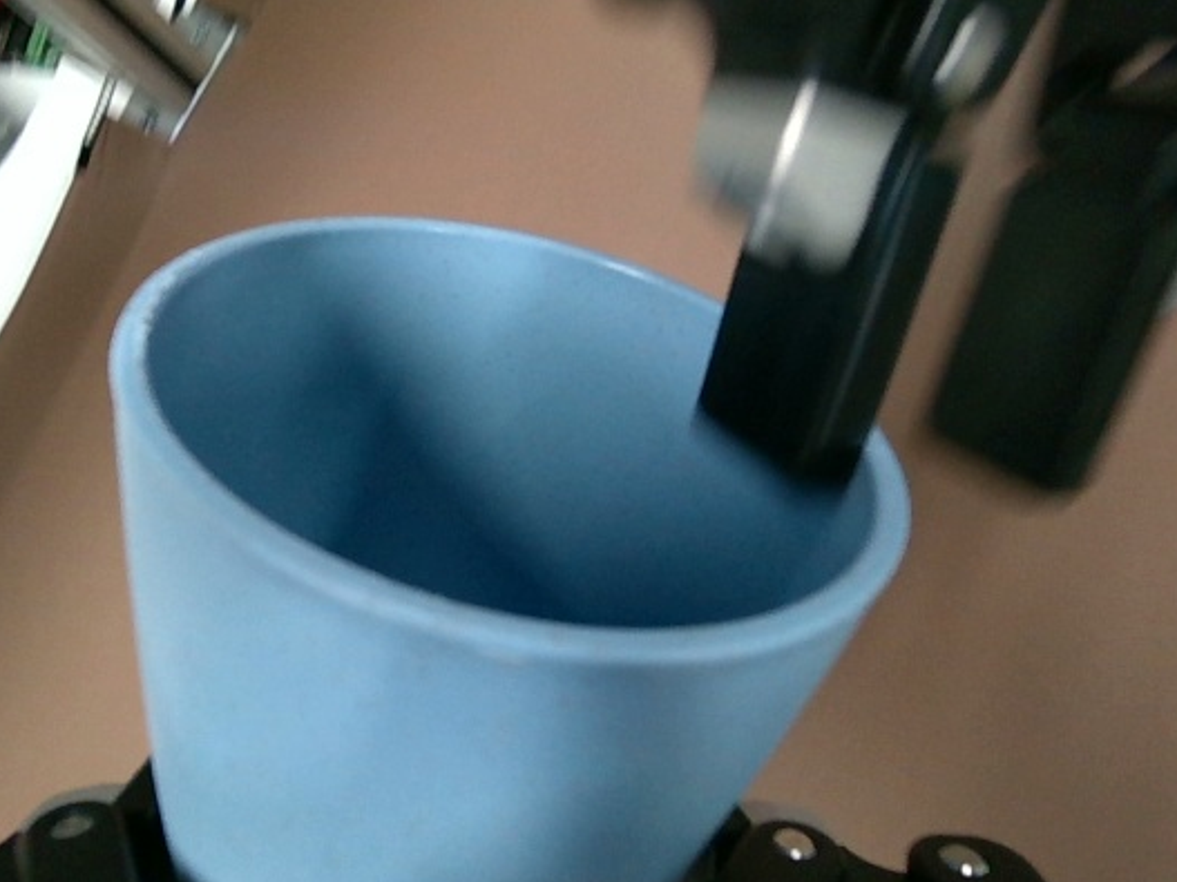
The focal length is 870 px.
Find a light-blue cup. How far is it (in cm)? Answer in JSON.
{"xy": [485, 624], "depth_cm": 6.4}
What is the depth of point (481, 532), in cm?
14.5
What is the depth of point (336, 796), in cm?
7.8
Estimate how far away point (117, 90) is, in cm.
47.6
